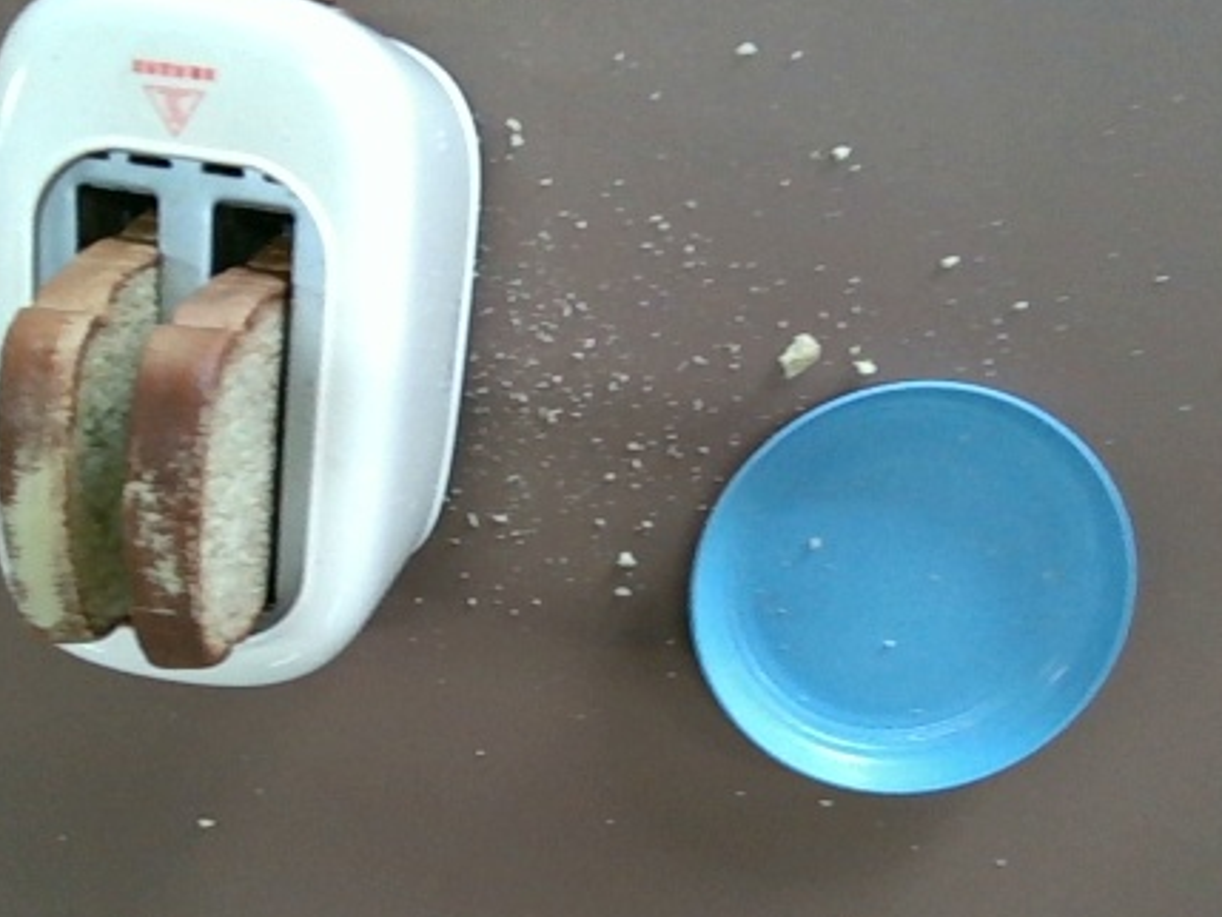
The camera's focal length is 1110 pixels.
**The blue plate @ <915, 570> and the slice @ <72, 343>: which one is nearer to the camera?**
the slice

**Planning a pinch grasp on the blue plate @ <915, 570>: how wide is it?**
~19.6 centimeters

